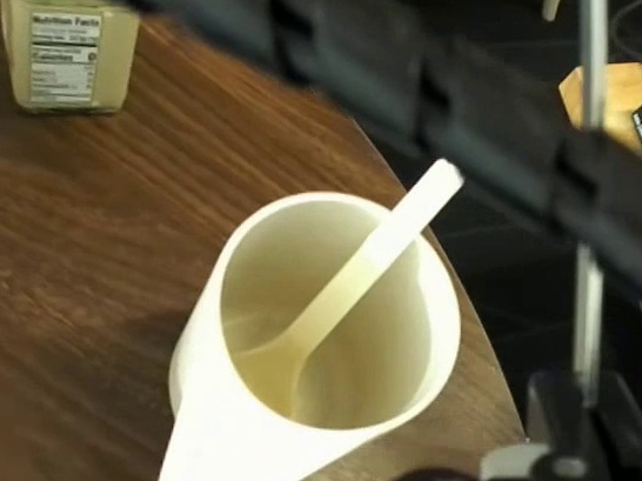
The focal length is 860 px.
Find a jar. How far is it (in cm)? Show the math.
Location: (115, 52)
Edges: (2, 31), (138, 31)
Size in pixels = 138 - 2 = 136 px
True size ~ 4.7 cm
Distance from the camera = focal length * true size / size in pixels = 860 * 4.7 / 136 = 29.7 cm
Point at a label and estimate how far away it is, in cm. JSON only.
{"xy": [64, 57], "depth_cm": 31.8}
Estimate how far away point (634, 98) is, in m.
0.69
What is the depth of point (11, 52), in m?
0.32
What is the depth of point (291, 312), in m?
0.31
